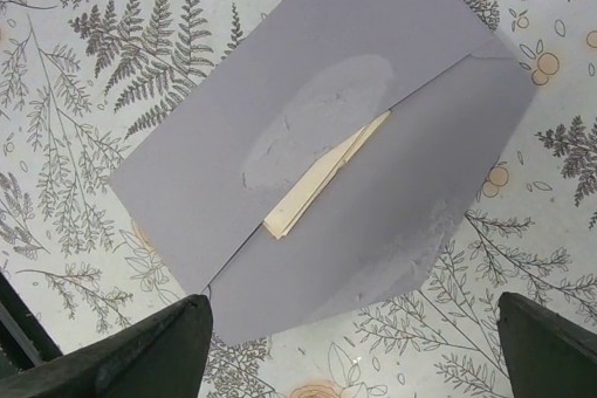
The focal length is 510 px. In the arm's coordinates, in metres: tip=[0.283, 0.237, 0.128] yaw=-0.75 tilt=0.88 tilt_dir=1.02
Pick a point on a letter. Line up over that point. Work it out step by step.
Letter: at (323, 178)
Going straight down, the gripper lands at: (408, 272)
Error right in the picture ≈ -0.046 m
Error up in the picture ≈ 0.051 m
Picture right, in the arm's axes = (cos(yaw), sin(yaw)) = (cos(-0.75), sin(-0.75)) = (0.732, -0.682)
Picture up, in the arm's axes = (-sin(yaw), cos(yaw)) = (0.682, 0.732)
Move = error right × picture right + error up × picture up = -0.046 × (0.732, -0.682) + 0.051 × (0.682, 0.732) = (0.001, 0.069) m
Target = tip + move = (0.283, 0.237) + (0.001, 0.069) = (0.284, 0.306) m
Length of the move = √(0.001² + 0.069²) = 0.069 m
Already lined up (within 0.02 m)? 0.069 ≥ 0.02, so no
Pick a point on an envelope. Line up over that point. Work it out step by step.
Envelope: at (301, 96)
Going straight down, the gripper lands at: (408, 272)
Error right in the picture ≈ -0.057 m
Error up in the picture ≈ 0.095 m
Picture right, in the arm's axes = (cos(yaw), sin(yaw)) = (cos(-0.75), sin(-0.75)) = (0.732, -0.682)
Picture up, in the arm's axes = (-sin(yaw), cos(yaw)) = (0.682, 0.732)
Move = error right × picture right + error up × picture up = -0.057 × (0.732, -0.682) + 0.095 × (0.682, 0.732) = (0.023, 0.108) m
Target = tip + move = (0.283, 0.237) + (0.023, 0.108) = (0.306, 0.345) m
Length of the move = √(0.023² + 0.108²) = 0.110 m
Already lined up (within 0.02 m)? 0.110 ≥ 0.02, so no
